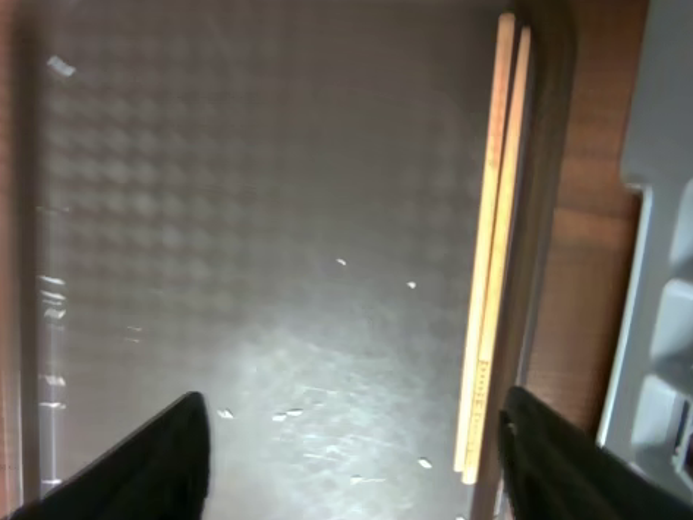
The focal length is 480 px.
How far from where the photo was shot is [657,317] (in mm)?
190

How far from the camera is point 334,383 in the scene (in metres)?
0.28

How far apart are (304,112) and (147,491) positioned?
0.728ft

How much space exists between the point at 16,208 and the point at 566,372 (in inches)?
13.27

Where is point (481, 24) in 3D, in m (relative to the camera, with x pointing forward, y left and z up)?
(0.238, -0.068, 0.119)

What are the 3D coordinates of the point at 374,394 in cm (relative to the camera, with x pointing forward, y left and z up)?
(27.4, -1.6, -7.8)

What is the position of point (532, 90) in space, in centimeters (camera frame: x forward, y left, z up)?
(23.9, -9.4, 8.6)

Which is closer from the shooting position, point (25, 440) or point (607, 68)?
point (607, 68)

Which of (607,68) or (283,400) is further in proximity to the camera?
(283,400)

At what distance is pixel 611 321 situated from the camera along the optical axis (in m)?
0.25

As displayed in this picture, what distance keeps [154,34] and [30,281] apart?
171 millimetres

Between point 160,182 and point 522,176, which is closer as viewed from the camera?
point 522,176

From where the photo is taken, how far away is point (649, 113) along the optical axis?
0.704 ft

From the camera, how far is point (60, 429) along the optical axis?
0.31 m

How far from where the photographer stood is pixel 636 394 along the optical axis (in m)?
0.20

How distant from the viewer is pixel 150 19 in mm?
262

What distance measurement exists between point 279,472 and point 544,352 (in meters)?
0.17

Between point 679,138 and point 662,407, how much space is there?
0.11 m

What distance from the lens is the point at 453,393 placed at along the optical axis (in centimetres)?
26.7

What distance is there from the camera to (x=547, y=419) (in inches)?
3.19

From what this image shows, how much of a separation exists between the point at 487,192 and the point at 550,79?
6.3 centimetres

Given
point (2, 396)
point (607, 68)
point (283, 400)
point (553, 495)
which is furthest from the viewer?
point (2, 396)

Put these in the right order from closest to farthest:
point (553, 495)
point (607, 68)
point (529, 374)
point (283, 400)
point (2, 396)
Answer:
point (553, 495) → point (607, 68) → point (529, 374) → point (283, 400) → point (2, 396)
